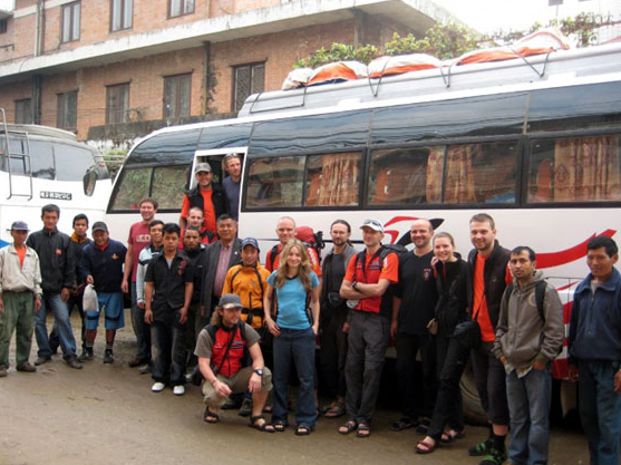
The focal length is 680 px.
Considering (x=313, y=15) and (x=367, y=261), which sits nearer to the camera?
(x=367, y=261)

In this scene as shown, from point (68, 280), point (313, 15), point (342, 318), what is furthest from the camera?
point (313, 15)

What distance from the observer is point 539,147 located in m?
5.93

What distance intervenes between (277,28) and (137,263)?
42.1ft

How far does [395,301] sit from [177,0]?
1853 cm

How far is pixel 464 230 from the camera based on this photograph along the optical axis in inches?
245

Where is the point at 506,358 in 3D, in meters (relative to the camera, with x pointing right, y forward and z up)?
(1.43, 4.95, -0.92)

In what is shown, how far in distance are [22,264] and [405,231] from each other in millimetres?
4187

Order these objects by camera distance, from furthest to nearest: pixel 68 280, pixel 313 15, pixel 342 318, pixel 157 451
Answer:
1. pixel 313 15
2. pixel 68 280
3. pixel 342 318
4. pixel 157 451

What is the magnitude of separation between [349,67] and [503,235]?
3.46m

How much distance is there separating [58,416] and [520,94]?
5.08 metres

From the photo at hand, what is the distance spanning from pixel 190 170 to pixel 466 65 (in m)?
3.55

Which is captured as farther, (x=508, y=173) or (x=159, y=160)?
(x=159, y=160)

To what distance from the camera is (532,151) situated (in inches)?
235

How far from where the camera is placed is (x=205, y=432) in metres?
5.89

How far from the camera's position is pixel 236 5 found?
20644mm

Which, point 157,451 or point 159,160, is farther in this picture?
point 159,160

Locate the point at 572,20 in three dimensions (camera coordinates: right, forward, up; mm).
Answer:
(5168, 13474, 4178)

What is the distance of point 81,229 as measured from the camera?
27.0ft

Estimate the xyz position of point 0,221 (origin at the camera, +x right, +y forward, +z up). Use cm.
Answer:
(-494, 1077, 18)

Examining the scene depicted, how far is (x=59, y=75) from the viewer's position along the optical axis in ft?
81.5

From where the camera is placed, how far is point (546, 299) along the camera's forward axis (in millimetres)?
4796

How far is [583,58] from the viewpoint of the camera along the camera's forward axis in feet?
21.5
